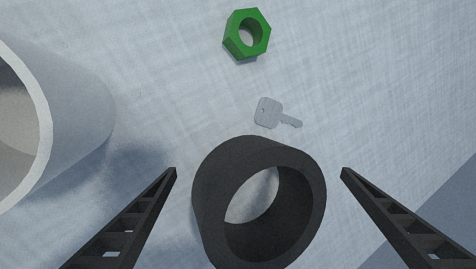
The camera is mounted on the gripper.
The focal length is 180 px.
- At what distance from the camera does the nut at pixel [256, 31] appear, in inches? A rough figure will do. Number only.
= 6
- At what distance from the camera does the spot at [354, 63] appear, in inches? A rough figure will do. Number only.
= 8
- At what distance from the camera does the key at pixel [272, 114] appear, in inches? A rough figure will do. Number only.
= 7
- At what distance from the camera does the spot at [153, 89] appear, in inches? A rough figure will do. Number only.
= 5
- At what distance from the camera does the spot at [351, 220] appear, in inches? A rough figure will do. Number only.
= 10
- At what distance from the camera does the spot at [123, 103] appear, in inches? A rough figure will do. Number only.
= 5
